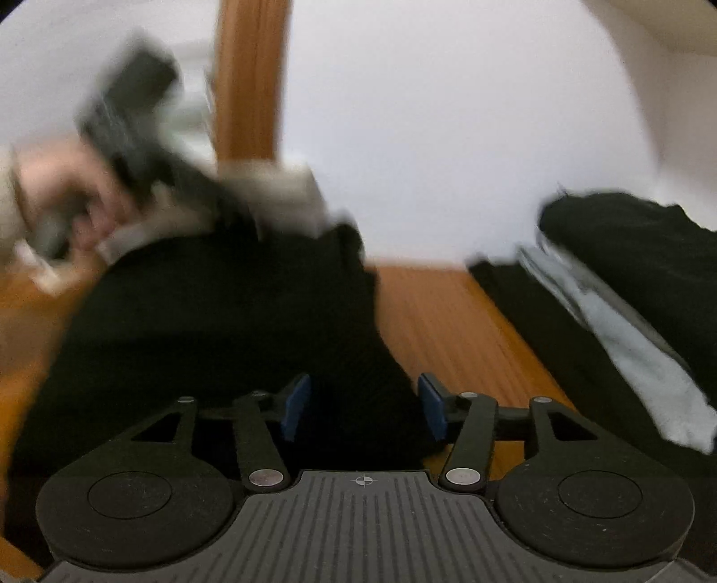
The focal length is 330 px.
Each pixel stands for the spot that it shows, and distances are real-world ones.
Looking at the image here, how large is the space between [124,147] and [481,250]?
0.417m

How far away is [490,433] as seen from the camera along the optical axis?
2.89 inches

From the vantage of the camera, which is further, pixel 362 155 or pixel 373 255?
pixel 373 255

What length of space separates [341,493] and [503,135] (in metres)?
0.428

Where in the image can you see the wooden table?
(448,314)

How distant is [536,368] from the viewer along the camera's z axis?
0.887 ft

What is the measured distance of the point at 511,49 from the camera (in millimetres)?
300

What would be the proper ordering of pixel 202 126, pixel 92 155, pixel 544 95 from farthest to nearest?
pixel 202 126 → pixel 544 95 → pixel 92 155

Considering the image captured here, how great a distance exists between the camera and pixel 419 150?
361 millimetres

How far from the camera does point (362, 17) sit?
274mm

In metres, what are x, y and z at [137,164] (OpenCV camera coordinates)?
(-0.143, -0.087, 0.168)

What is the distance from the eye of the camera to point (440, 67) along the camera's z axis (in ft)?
1.025

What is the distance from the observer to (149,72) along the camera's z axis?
146 mm

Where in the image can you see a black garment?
(215, 314)

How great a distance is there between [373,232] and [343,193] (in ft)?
0.202

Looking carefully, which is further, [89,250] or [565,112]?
[565,112]

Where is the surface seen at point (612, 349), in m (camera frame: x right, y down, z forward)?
(0.228, 0.044, 0.243)

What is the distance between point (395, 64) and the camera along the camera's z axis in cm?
30.7

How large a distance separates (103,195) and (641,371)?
434mm
